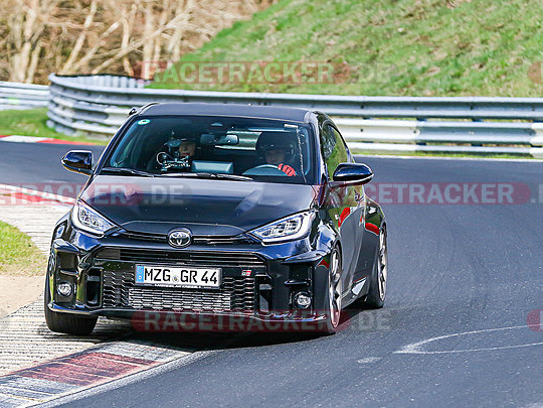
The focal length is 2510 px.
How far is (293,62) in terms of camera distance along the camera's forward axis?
6640 centimetres

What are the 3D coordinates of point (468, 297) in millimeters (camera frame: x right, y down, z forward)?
(1591, 757, 20285)

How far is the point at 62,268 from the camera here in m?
16.7

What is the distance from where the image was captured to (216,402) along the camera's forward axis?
537 inches

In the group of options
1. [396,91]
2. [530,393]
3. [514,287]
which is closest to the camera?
[530,393]

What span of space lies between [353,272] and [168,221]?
2.61 metres

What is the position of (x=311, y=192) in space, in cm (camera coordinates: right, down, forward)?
(28, -8, 1758)

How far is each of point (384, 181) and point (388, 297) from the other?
16172mm

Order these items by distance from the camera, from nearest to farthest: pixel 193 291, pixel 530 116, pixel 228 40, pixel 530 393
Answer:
pixel 530 393 < pixel 193 291 < pixel 530 116 < pixel 228 40

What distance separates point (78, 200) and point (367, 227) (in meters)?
3.23

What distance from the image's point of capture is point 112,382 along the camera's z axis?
48.4 feet

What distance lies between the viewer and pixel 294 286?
1644 cm

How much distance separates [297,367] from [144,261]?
143cm

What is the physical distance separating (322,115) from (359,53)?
4479 centimetres

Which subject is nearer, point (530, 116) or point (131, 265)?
point (131, 265)

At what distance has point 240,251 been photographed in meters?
16.2

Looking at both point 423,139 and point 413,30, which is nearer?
point 423,139

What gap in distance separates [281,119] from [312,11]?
54.4 m

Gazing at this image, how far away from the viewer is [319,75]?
2543 inches

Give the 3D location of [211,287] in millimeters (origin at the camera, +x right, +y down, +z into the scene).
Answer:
(-386, 538, 16152)

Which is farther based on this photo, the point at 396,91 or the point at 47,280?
the point at 396,91

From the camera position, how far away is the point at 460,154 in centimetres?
4721

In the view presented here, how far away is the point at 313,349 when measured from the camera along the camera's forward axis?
54.5 feet
